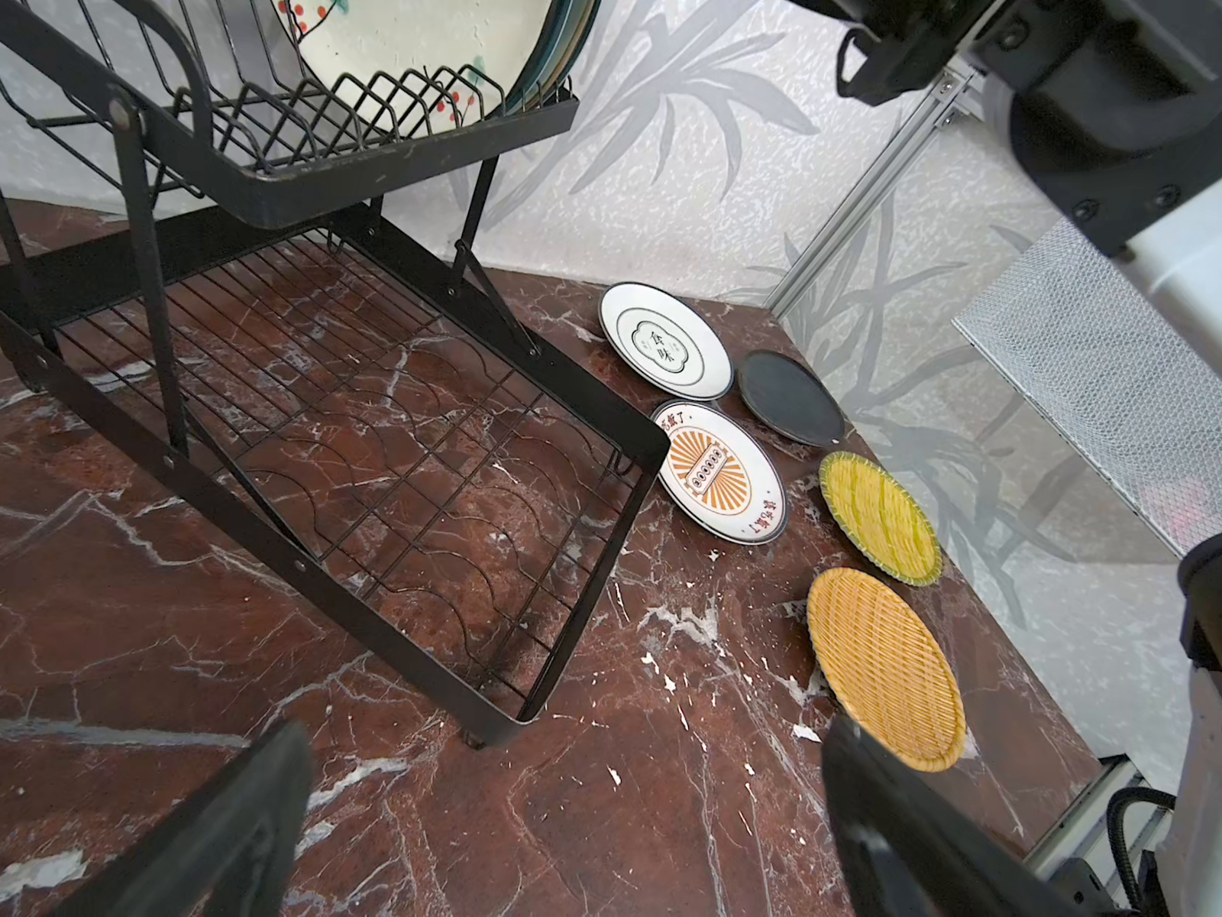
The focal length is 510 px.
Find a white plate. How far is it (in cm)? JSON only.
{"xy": [719, 479], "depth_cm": 57.5}
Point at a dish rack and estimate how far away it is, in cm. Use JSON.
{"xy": [322, 377], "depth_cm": 44.2}
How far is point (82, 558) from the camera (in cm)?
29.9
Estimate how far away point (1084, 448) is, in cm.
54.3
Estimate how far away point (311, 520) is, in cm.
36.8
